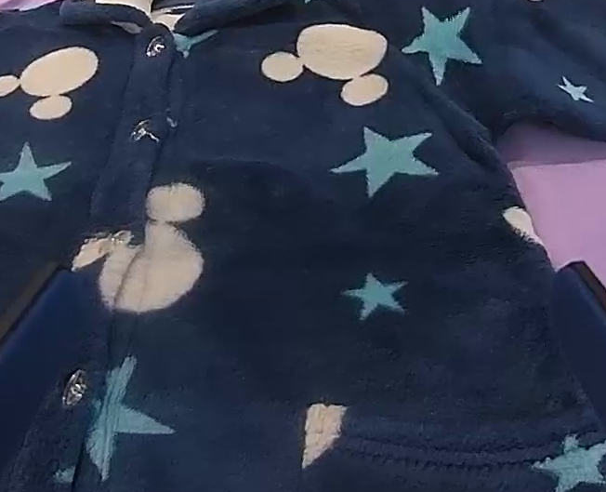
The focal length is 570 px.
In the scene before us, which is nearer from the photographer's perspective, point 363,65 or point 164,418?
point 164,418

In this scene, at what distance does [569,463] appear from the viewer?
18.3 centimetres

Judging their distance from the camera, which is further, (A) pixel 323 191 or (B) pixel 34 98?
(B) pixel 34 98

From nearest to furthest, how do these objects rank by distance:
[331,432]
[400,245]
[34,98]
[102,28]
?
[331,432]
[400,245]
[34,98]
[102,28]

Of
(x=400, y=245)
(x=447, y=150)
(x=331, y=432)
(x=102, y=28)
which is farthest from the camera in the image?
(x=102, y=28)

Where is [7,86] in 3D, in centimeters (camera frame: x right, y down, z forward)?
(-20.7, -10.1, 35.2)

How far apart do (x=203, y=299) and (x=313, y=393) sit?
65 mm

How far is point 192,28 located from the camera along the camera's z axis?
376mm

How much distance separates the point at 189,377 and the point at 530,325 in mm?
136

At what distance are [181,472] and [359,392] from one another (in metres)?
0.072

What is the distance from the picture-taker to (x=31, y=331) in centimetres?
9.4

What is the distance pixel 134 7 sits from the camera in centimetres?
38.1

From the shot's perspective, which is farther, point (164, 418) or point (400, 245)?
point (400, 245)

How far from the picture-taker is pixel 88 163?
304mm

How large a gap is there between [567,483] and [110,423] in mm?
166

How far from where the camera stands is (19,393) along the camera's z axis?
89 millimetres

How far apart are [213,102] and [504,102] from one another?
0.574 feet

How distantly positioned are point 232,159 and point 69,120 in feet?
0.362

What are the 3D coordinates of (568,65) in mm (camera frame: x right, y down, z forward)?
(175, -111, 333)

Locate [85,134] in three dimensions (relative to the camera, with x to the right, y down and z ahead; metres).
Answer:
(-0.129, -0.061, 0.319)

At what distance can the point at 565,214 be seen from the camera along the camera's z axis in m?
0.272

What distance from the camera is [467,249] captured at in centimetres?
25.2

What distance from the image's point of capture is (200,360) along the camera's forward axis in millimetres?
225
